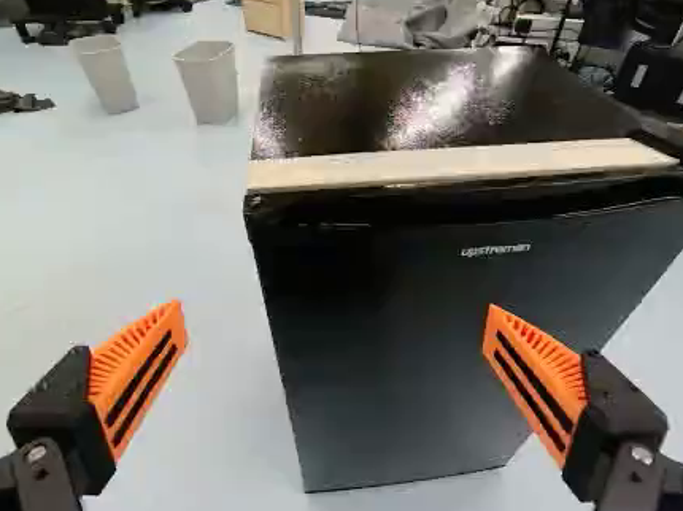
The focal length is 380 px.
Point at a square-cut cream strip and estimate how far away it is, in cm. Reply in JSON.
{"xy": [572, 157], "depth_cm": 38.5}
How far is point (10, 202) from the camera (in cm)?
163.5
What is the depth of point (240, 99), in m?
2.400
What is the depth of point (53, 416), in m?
0.093
